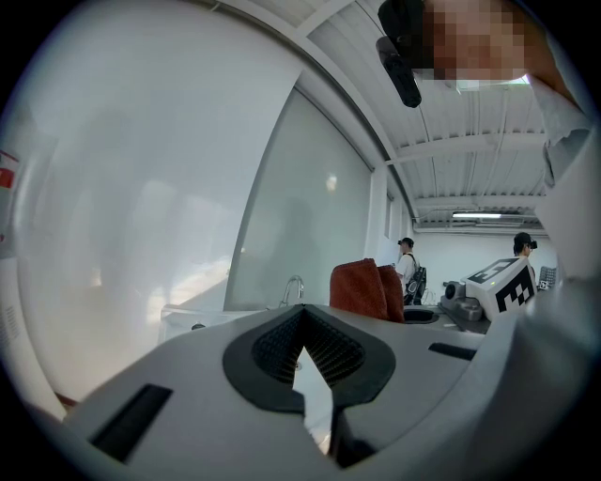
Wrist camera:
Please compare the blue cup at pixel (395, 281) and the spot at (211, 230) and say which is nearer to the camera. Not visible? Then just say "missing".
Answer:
missing
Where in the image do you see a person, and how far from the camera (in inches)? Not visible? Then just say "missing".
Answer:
(408, 269), 69.8 inches
